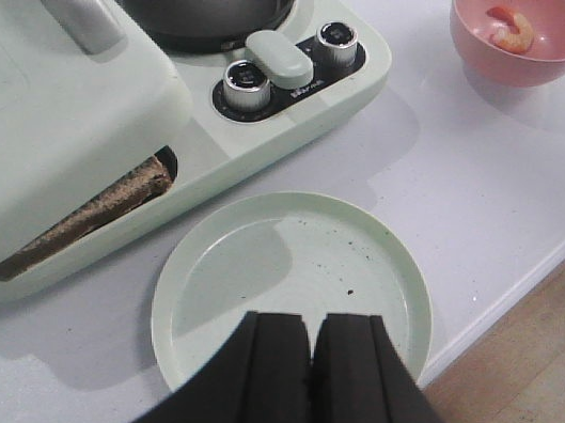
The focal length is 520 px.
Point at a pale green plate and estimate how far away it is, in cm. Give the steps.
Location: (308, 255)
Endpoints: (155, 293), (423, 281)
Apparent size = √((423 − 155)² + (293 − 281)²) = 268 px
Actual size ≈ 18.2 cm
Depth = focal length × actual size / apparent size = 520 × 18.2 / 268 = 35.3 cm
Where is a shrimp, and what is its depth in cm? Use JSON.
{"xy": [517, 42], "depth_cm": 52.1}
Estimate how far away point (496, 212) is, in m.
0.428
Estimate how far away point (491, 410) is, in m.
1.142
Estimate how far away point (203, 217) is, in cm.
40.0
